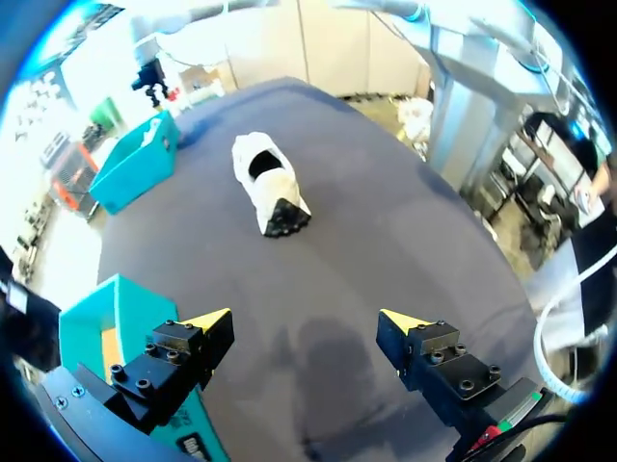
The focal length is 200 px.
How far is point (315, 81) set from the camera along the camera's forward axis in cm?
192.8

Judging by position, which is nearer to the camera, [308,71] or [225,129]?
[225,129]

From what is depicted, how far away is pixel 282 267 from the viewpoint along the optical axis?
1.081 feet

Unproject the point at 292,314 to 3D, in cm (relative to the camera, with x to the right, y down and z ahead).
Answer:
(-2.1, 11.7, 28.7)

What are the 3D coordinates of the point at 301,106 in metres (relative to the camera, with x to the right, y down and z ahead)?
(-0.019, -0.476, 0.641)

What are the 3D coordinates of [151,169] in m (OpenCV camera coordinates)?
(-0.460, -0.196, 0.455)

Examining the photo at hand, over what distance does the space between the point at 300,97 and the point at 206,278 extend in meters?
0.751

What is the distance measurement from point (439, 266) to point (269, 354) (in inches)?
12.29

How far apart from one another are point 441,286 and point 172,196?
0.643 metres

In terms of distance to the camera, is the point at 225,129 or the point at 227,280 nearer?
the point at 227,280

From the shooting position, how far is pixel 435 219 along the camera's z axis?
0.348m

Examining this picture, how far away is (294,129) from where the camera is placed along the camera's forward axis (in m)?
0.548

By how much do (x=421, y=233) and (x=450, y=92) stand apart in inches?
22.43

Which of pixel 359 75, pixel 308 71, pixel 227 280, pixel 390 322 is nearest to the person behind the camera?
pixel 390 322

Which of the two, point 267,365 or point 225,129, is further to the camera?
point 225,129

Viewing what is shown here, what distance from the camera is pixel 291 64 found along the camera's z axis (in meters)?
1.671

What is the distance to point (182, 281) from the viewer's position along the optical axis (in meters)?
0.328

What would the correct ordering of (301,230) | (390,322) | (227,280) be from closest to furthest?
1. (390,322)
2. (227,280)
3. (301,230)

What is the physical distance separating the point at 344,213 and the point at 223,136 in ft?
1.647

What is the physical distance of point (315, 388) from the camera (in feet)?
0.740

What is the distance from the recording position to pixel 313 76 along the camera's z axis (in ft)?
6.115

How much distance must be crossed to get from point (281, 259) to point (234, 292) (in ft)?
0.318

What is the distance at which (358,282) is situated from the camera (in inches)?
11.96
